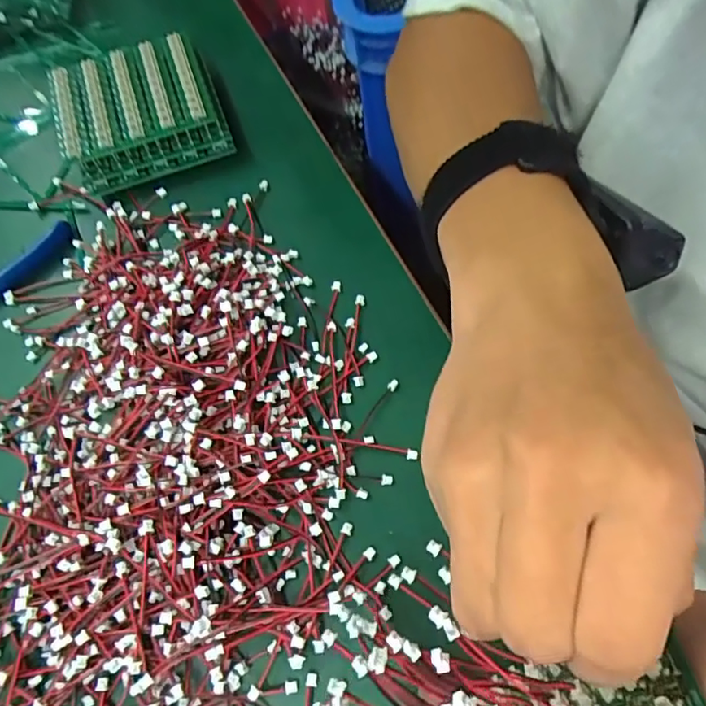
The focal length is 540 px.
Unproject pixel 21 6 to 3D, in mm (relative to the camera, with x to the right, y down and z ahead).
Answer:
(-233, -244, 382)

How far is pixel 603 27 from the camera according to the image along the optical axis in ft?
0.80

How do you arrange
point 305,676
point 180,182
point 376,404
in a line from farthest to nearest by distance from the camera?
point 180,182 → point 376,404 → point 305,676

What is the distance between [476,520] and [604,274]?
3.39 inches

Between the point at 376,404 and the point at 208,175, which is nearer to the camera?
the point at 376,404

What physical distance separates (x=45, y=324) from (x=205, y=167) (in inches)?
4.96

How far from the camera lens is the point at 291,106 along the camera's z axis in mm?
346

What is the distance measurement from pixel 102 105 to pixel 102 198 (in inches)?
2.07

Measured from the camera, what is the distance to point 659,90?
0.23 meters

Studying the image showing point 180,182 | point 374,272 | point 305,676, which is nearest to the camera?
point 305,676

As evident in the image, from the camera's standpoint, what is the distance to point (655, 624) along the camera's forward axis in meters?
0.12

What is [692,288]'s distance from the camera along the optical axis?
0.26m

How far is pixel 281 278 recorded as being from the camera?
28.7cm

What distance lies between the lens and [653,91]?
0.775ft

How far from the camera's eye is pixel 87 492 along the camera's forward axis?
9.78 inches

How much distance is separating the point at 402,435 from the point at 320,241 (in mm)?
117

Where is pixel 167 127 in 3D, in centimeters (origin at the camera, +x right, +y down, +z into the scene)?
(-10.5, -12.8, 30.7)

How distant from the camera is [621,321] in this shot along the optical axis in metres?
0.15

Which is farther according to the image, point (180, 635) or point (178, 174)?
point (178, 174)

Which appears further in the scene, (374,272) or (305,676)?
(374,272)

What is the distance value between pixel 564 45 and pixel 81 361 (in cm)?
27.6

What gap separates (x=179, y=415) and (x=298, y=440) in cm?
5.6

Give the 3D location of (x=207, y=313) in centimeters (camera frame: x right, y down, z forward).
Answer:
(-6.9, -1.9, 25.9)
